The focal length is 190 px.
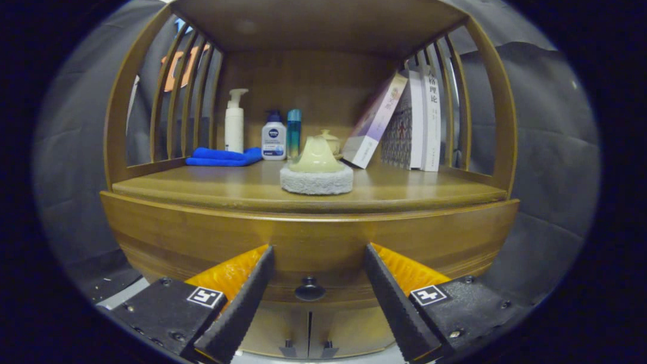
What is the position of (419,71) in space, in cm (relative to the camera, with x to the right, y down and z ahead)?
(20.9, -26.4, 30.0)

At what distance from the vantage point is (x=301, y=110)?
0.456 meters

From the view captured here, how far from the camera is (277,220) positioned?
5.40 inches

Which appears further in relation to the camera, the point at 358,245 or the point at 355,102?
the point at 355,102

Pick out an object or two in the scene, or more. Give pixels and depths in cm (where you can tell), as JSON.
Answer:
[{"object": "small white bottle", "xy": [274, 140], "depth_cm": 43.0}, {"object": "desk", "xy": [227, 190], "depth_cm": 16.7}, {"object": "folded blue cloth", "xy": [224, 156], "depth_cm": 33.2}, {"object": "small cream pot", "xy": [329, 140]}, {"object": "drawer", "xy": [310, 235], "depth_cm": 14.1}, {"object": "white pump bottle", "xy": [235, 122], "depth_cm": 38.2}]

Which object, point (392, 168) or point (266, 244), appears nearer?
point (266, 244)

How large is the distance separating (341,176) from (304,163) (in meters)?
0.036

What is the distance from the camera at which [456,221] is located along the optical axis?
0.494 feet

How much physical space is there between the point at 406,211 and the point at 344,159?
0.889 ft

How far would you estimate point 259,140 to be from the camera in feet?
1.529

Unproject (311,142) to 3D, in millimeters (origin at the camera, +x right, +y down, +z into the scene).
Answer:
(-12, -46, 189)

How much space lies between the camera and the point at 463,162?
0.889 ft

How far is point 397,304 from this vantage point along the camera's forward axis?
0.071 meters

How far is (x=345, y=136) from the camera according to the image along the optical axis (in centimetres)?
47.4

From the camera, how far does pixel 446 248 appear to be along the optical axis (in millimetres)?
157

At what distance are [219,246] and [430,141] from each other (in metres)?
0.387

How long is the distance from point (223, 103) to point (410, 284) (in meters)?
0.569

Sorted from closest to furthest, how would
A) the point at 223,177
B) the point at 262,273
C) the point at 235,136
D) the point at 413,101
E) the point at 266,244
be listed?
the point at 262,273 < the point at 266,244 < the point at 223,177 < the point at 413,101 < the point at 235,136
